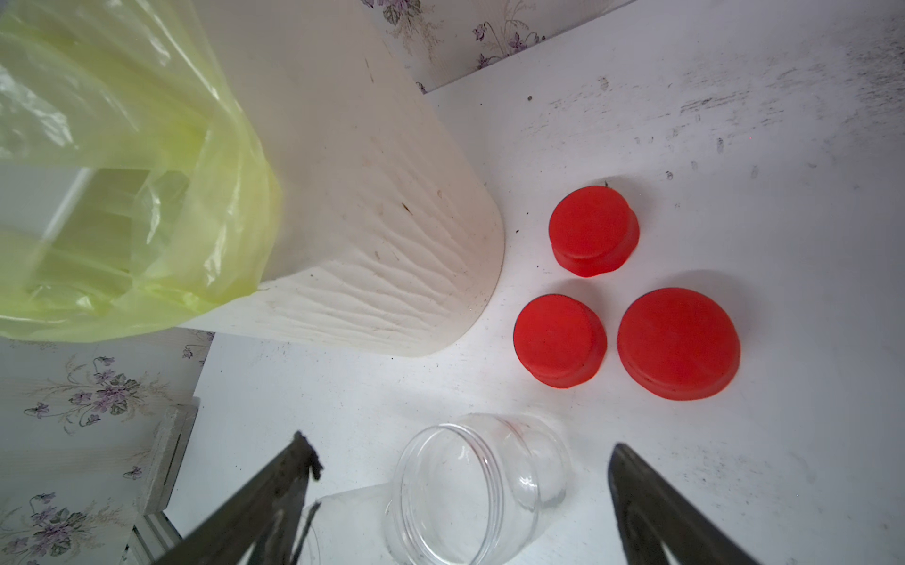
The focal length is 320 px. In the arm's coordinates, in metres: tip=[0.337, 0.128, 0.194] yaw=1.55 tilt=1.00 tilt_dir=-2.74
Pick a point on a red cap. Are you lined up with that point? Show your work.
Red cap: pixel (677, 342)
Where the gripper would land if lowered straight down: (591, 443)
Error right in the image ≈ 0.068 m
Error up in the image ≈ 0.057 m
Image right, in the arm's axes = (cos(yaw), sin(yaw)) = (cos(1.55), sin(1.55)) = (0.021, 1.000)
Image up, in the arm's axes = (-sin(yaw), cos(yaw)) = (-1.000, 0.021)
Move = error right · image right + error up · image up = 0.068 · (0.021, 1.000) + 0.057 · (-1.000, 0.021) = (-0.056, 0.069) m
Target = tip + move = (0.337, 0.128) + (-0.056, 0.069) = (0.281, 0.197) m
Distance to move = √((-0.056)² + 0.069²) = 0.089 m
Lined up (within 0.02 m)? 0.089 ≥ 0.02, so no
